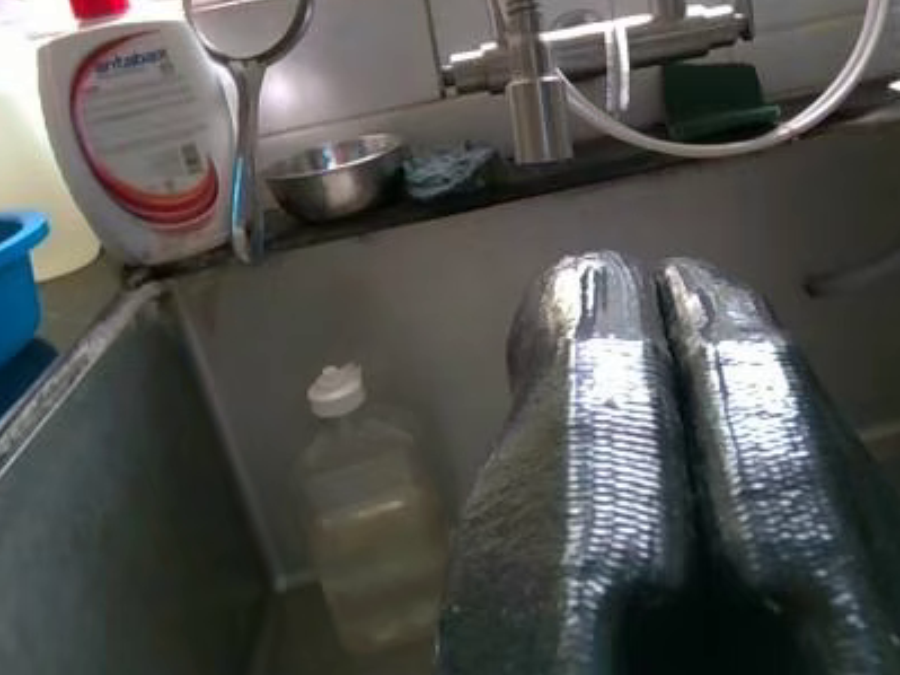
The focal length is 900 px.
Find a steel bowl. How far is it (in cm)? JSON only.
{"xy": [328, 181], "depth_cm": 51.4}
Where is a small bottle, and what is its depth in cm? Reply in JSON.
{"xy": [373, 506], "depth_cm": 49.8}
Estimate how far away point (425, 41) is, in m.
0.55
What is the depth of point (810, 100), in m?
0.58
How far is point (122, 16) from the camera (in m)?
0.49
